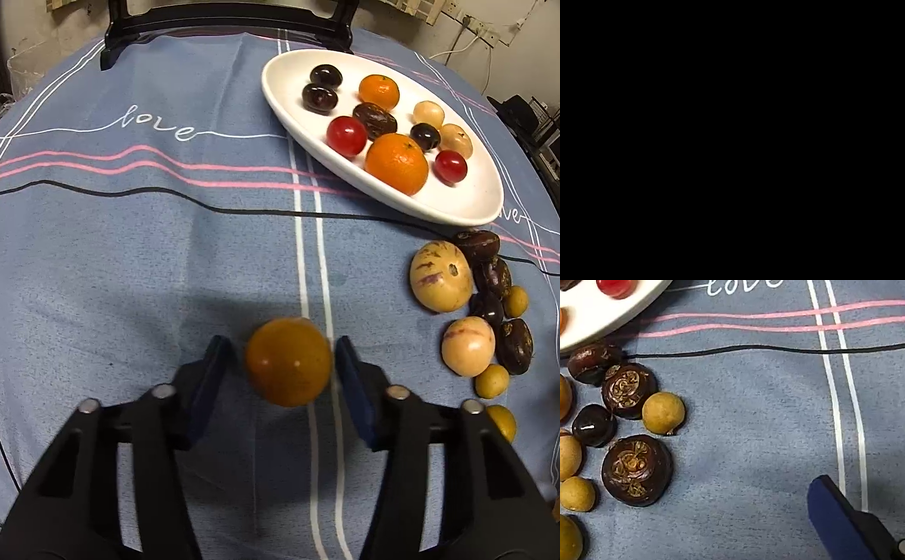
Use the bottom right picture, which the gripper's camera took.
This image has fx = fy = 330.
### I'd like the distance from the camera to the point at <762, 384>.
Roughly 21.4cm from the viewpoint.

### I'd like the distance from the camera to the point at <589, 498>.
Roughly 20.4cm from the viewpoint.

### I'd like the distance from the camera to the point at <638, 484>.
Roughly 19.4cm from the viewpoint.

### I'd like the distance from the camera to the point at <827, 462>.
Roughly 18.9cm from the viewpoint.

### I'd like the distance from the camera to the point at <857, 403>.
Roughly 19.4cm from the viewpoint.

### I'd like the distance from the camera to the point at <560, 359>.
Roughly 27.0cm from the viewpoint.

